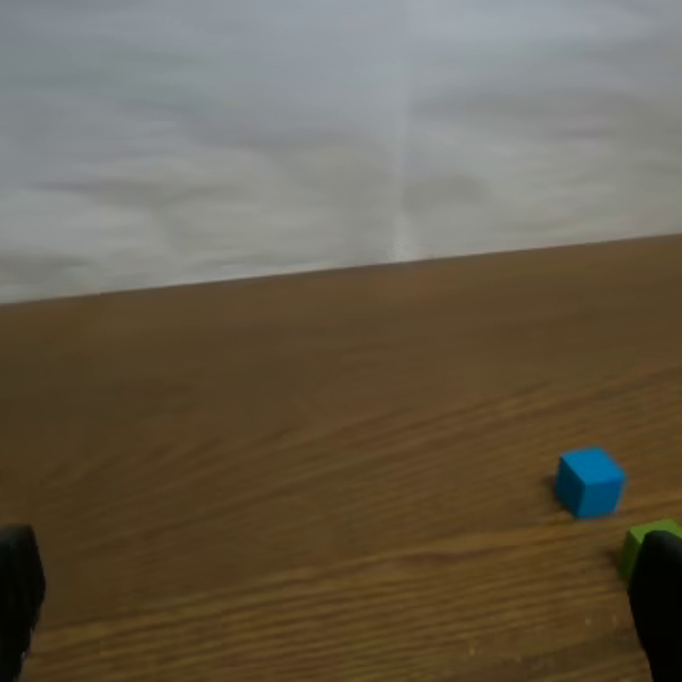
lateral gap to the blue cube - 132 mm right
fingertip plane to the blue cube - 206 mm
